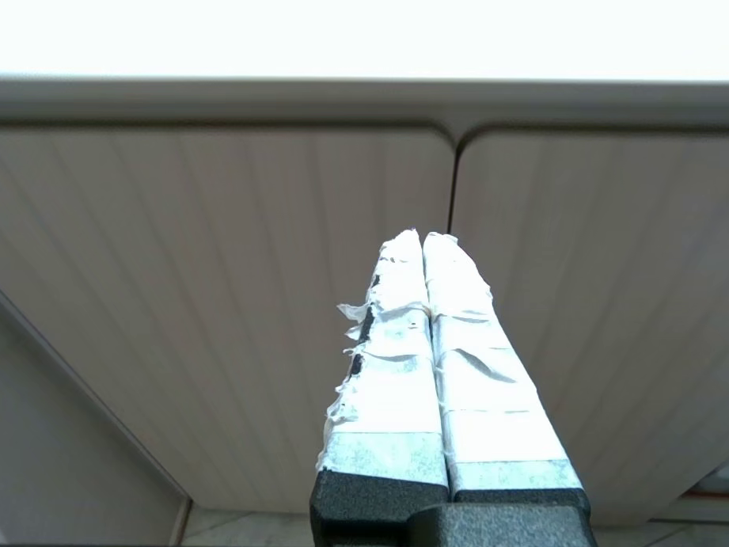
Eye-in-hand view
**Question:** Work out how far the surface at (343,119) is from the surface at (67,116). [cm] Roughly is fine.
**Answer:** 18 cm

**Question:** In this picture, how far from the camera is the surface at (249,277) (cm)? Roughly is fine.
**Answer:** 45 cm

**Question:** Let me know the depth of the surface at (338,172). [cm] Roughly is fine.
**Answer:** 36 cm

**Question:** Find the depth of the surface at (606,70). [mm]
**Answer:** 298 mm

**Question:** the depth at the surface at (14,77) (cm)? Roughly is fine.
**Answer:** 32 cm

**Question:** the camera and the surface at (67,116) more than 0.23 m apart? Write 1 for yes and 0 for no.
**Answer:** 1

